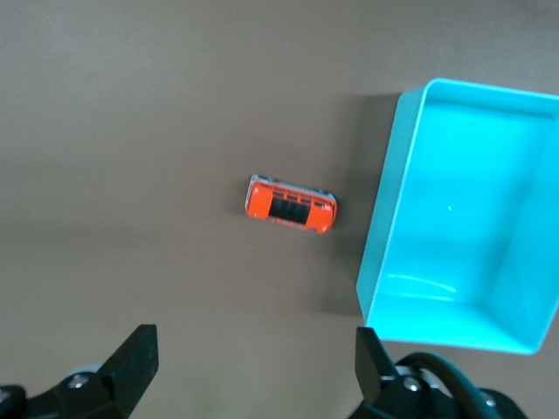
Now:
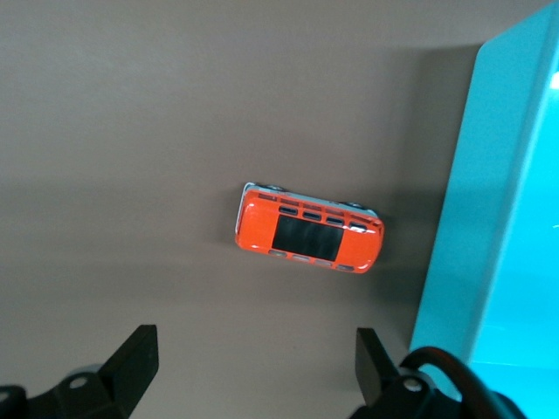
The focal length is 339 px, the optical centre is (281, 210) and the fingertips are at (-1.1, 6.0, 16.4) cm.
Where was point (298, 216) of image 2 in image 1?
[284, 197]
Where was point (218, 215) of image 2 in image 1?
[234, 195]
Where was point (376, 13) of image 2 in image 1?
[336, 72]
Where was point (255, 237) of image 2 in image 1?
[258, 210]
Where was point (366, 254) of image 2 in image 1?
[324, 221]
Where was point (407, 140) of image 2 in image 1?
[354, 152]
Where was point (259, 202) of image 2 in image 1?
[261, 189]
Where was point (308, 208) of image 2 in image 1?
[290, 193]
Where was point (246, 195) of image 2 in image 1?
[253, 183]
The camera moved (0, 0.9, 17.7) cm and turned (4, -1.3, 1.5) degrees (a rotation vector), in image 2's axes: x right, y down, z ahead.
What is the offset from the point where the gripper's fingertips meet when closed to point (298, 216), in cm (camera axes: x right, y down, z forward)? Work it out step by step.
Same point in image 1: (284, 197)
Lens distortion: small
Corrected for the turn = (284, 197) rotated by (-4, 1.3, -1.5) degrees = (292, 220)
Parallax in x = 292 - 298 = -6 px, too small to triangulate
Depth: about 25.2 cm
Right of the camera = (x - centre x) * depth / focal length = (298 - 281) * 25.2 / 339 = 1.3 cm
Down from the camera = (y - centre y) * depth / focal length = (216 - 210) * 25.2 / 339 = 0.4 cm
Offset = (right, down, depth) - fingertips = (1.3, 0.4, 25.2) - (-1.1, 6.0, 16.4) = (2.4, -5.6, 8.8) cm
Between the fingers? no
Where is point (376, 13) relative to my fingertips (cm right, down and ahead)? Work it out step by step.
Same point in image 1: (336, 72)
Lens distortion: small
Corrected for the turn = (336, 72) rotated by (-4, 1.3, -1.5) degrees = (339, 97)
Parallax in y = 97 - 13 = 84 px
Pixels from centre = 97 - 210 = -113 px
Depth = (focal length * move down - pixels from centre * move ahead) / parallax = (339 * 0.9 - (-113) * 17.7) / 84 = (305.1 - (-2000.1)) / 84 = 2305.2 / 84 = 27.4 cm
Right of the camera: about 7.8 cm
Down from the camera: about -16.2 cm
Offset = (right, down, depth) - fingertips = (7.8, -16.2, 27.4) - (-1.1, 6.0, 16.4) = (8.9, -22.2, 11.0) cm
Between the fingers? no
